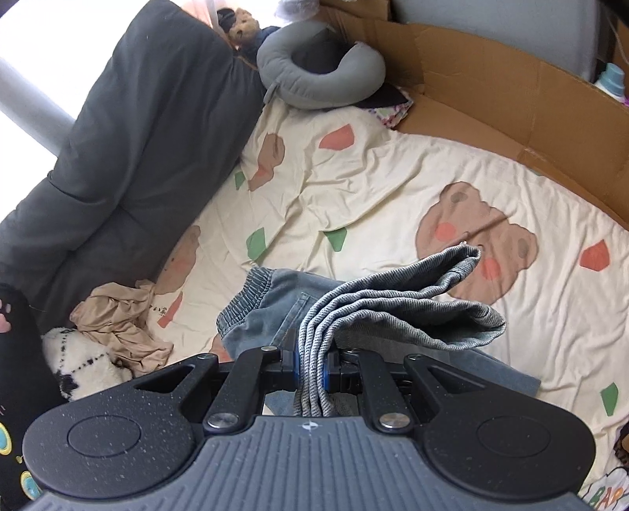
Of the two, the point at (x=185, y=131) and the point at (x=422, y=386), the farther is the point at (x=185, y=131).
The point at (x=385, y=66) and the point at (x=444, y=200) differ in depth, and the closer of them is the point at (x=444, y=200).
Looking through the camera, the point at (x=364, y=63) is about 0.55 m away.
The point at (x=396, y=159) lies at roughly 0.56 m from the camera.
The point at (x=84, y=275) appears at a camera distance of 0.58 m.
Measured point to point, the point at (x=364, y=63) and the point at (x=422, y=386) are 0.70 m apart.
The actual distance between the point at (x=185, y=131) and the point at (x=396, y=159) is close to 0.49 m.
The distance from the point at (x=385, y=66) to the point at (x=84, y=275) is 0.97 m.
